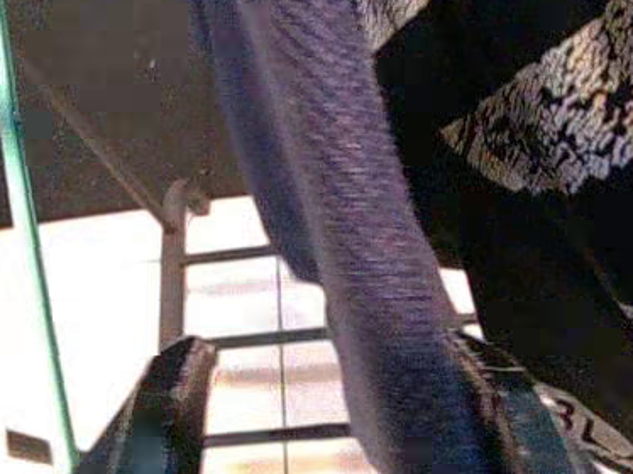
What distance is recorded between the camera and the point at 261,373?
0.873 metres

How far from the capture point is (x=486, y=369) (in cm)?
8.6

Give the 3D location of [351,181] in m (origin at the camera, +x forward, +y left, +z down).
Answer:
(0.074, -0.004, -0.006)

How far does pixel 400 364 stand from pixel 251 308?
0.844m

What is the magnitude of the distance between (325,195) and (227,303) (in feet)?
2.810

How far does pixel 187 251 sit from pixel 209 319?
112mm

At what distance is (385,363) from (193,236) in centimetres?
92.6

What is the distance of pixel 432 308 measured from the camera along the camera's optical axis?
0.250 ft

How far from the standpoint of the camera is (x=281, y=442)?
0.836 metres

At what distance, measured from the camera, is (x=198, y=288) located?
934 millimetres

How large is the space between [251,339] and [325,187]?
83.1 centimetres

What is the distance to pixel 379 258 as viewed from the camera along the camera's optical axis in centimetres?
7.4

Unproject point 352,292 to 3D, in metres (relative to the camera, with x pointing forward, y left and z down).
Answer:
(0.075, -0.004, 0.006)

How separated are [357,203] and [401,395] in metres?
0.020

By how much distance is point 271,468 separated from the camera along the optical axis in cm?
83.4

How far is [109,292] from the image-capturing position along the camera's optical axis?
96.1 centimetres

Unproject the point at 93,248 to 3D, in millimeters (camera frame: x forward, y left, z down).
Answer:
(997, 321, 17)

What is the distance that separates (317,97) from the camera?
7.3 cm
